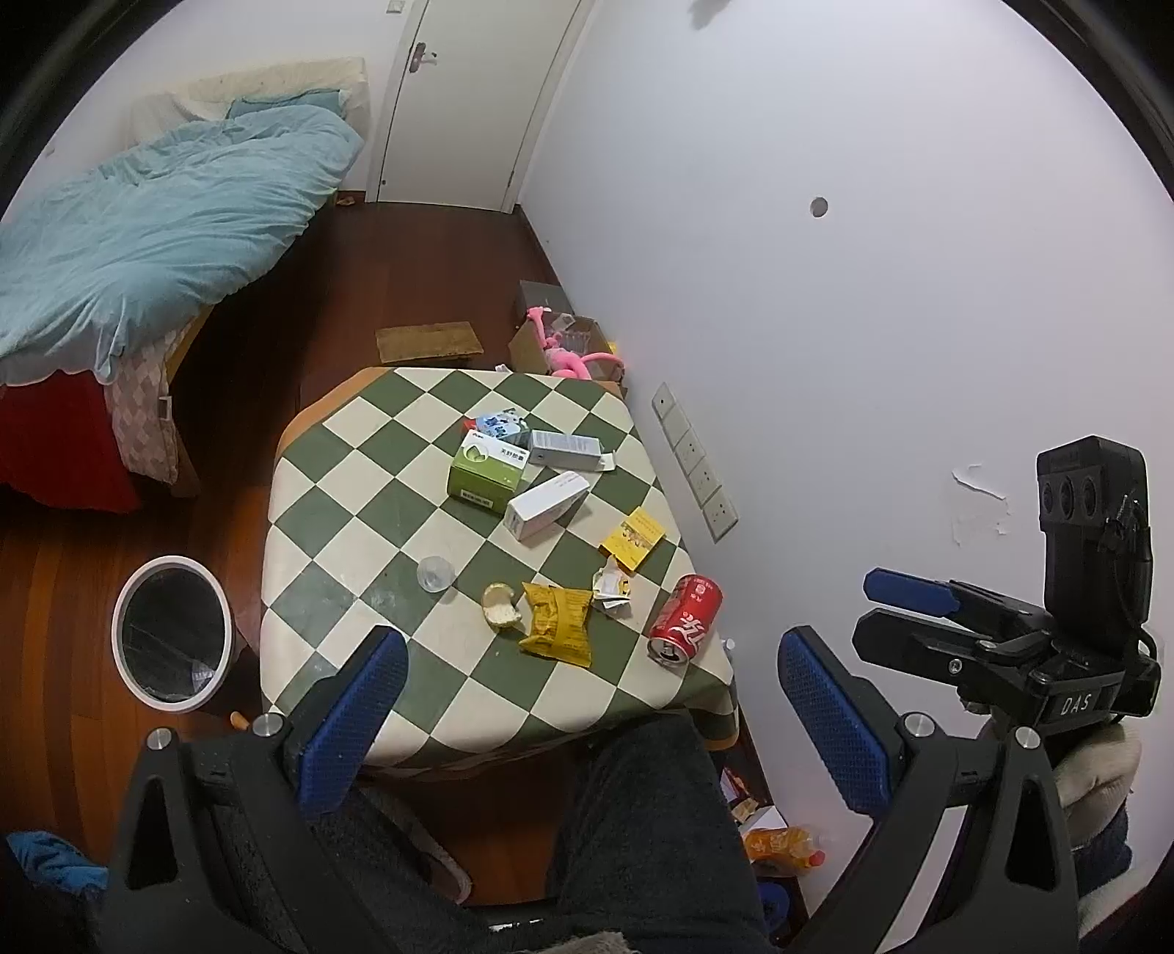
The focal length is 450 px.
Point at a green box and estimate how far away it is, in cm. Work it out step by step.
Position in the image: (486, 465)
Edge pixels: (453, 459), (518, 483)
Span in the image = √((518 - 453)² + (483 - 459)²) = 69 px
True span ≈ 8.5 cm
Depth = focal length × true span / span in the image = 450 × 8.5 / 69 = 55.4 cm
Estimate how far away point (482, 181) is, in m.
2.14
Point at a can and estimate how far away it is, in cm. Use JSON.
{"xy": [682, 624], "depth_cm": 49.6}
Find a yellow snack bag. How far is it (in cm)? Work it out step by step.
Position in the image: (560, 610)
Edge pixels: (554, 658), (559, 587)
Span in the image = √((559 - 554)² + (658 - 587)²) = 71 px
True span ≈ 8.0 cm
Depth = focal length × true span / span in the image = 450 × 8.0 / 71 = 50.7 cm
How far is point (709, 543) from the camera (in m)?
1.02
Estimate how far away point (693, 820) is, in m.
0.36
